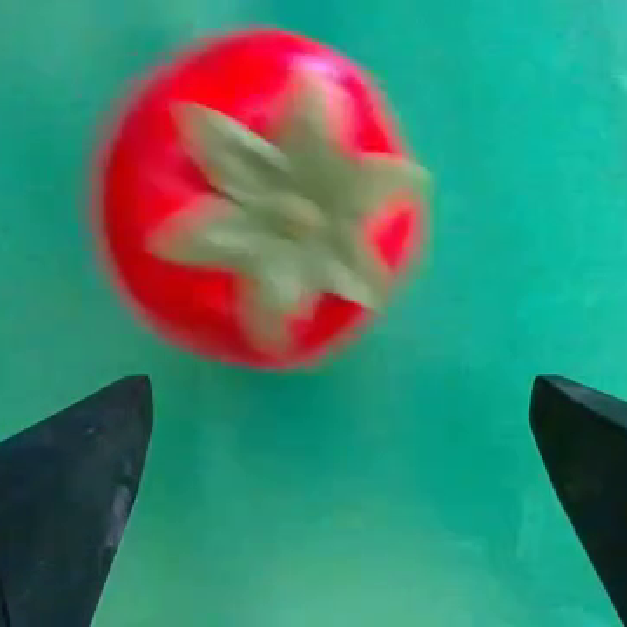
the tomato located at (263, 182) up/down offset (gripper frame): Up by 41mm.
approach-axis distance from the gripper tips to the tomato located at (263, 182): 11mm.
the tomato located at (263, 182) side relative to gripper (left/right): Left.
